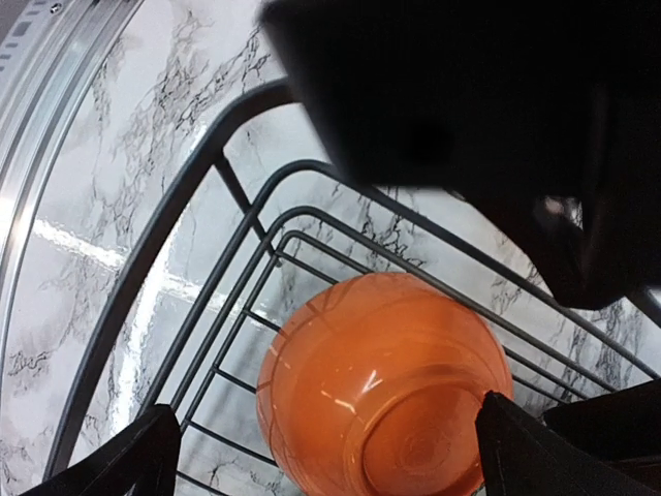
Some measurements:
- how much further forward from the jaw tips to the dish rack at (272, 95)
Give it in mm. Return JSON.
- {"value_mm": 12}
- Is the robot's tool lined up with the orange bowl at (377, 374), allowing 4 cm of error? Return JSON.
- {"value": true}
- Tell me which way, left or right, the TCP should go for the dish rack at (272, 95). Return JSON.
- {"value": "left"}
